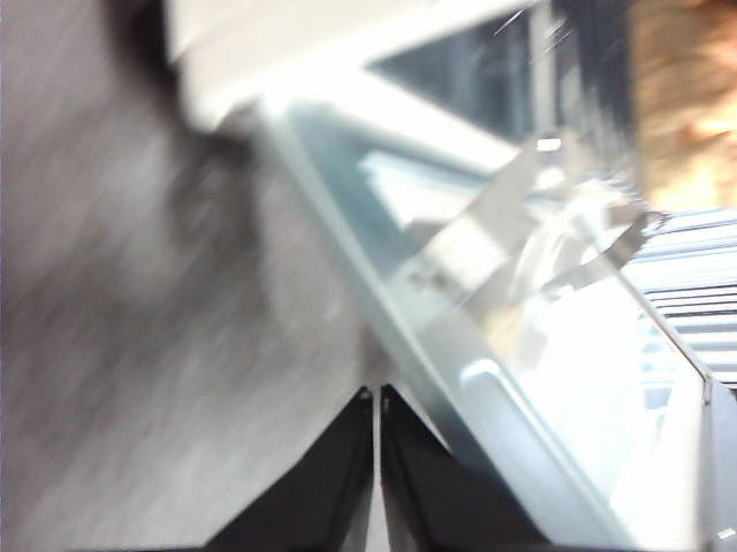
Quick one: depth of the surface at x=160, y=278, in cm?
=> The depth is 14.0 centimetres.
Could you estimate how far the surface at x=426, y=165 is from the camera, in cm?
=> Around 23.3 centimetres.
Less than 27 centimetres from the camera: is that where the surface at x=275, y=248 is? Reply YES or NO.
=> YES.
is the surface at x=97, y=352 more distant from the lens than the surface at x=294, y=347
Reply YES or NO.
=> NO.
